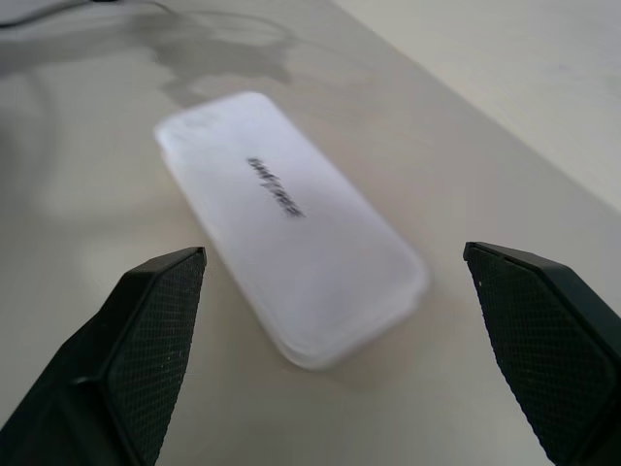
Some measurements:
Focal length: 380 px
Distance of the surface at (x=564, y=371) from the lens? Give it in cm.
6.4 cm
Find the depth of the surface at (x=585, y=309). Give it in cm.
6.3 cm
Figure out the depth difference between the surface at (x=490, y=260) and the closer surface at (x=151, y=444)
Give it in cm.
2.3 cm
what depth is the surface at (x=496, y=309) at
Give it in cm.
8.7 cm
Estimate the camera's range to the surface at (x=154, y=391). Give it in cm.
6.8 cm
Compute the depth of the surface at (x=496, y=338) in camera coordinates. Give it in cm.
8.6 cm
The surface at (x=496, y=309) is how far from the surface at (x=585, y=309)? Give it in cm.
2.4 cm
